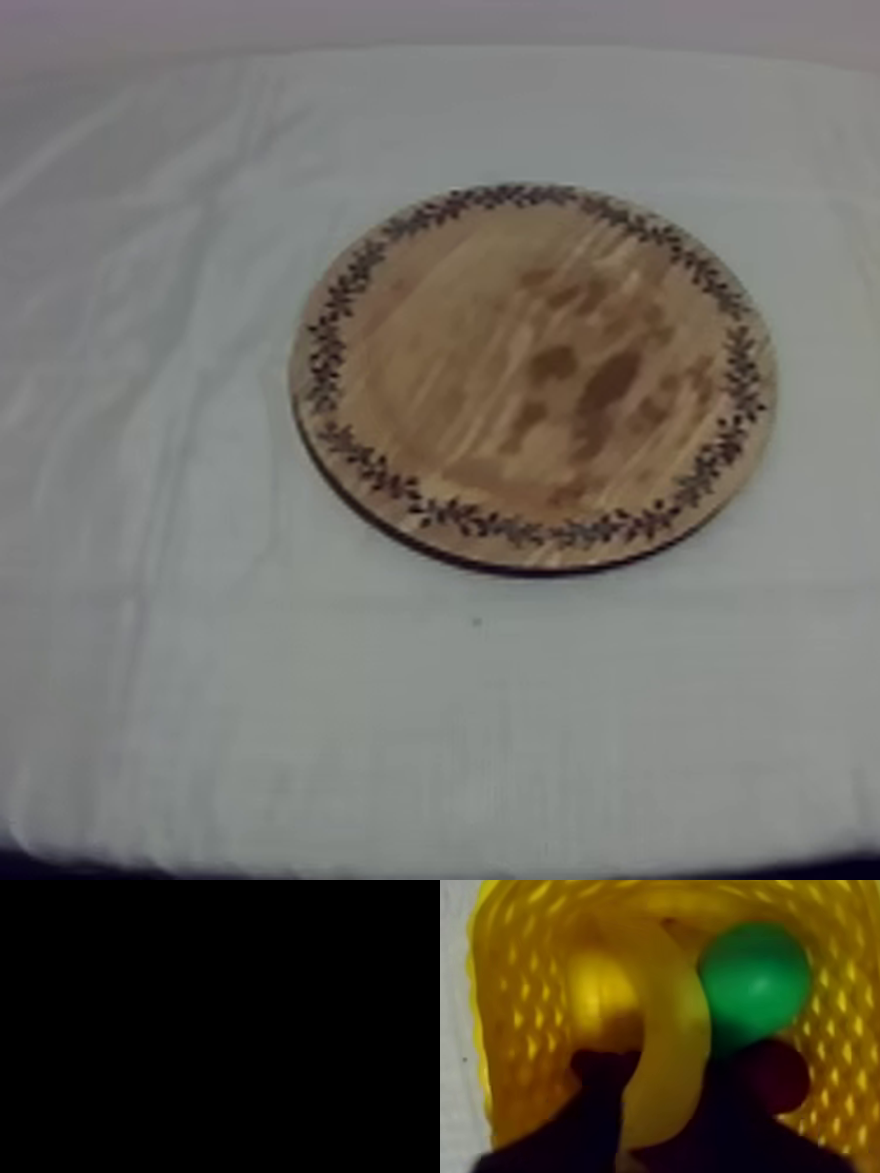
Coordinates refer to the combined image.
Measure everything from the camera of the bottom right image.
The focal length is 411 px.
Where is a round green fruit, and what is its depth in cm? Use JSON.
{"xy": [755, 983], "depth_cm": 19.3}
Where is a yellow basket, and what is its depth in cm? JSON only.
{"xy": [520, 1004], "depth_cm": 16.7}
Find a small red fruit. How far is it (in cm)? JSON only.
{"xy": [783, 1080], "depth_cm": 20.9}
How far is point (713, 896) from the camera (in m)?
0.22
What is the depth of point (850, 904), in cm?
17.8
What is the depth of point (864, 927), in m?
0.17
